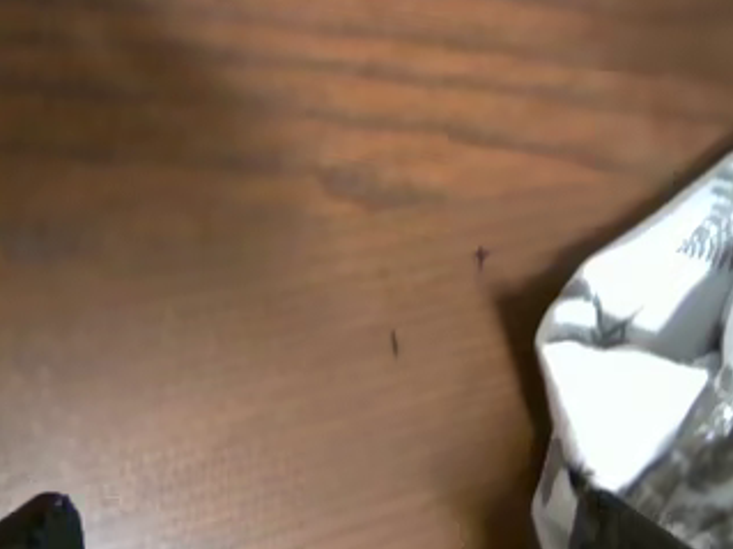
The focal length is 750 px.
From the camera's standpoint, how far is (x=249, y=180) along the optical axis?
0.604ft

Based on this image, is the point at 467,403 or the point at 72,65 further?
the point at 467,403

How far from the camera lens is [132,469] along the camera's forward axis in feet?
0.548

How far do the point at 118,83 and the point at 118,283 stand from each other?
0.152 ft

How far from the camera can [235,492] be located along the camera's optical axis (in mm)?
179

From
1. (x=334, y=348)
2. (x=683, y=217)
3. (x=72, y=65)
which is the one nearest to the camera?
(x=72, y=65)

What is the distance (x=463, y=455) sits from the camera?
0.215 metres

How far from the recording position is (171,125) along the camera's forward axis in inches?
6.85

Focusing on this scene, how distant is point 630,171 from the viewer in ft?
0.835

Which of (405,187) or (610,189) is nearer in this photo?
(405,187)

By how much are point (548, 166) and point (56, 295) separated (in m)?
0.151

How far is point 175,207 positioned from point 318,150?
42 mm

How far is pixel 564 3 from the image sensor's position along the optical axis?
24.2 cm

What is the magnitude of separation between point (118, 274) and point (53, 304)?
16mm

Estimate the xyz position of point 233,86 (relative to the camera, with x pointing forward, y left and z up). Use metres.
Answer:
(0.183, 0.033, 0.047)

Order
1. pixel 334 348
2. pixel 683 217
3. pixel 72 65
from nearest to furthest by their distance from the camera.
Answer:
pixel 72 65 → pixel 334 348 → pixel 683 217

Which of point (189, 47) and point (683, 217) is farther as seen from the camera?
point (683, 217)

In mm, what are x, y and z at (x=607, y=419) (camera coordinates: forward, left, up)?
(204, -64, -38)

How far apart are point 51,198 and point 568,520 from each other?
15.7 centimetres

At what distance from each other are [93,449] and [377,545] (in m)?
0.081

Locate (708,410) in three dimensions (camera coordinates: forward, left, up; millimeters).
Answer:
(215, -95, -38)

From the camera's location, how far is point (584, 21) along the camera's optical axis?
0.246 metres

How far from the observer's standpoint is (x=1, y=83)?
0.508ft
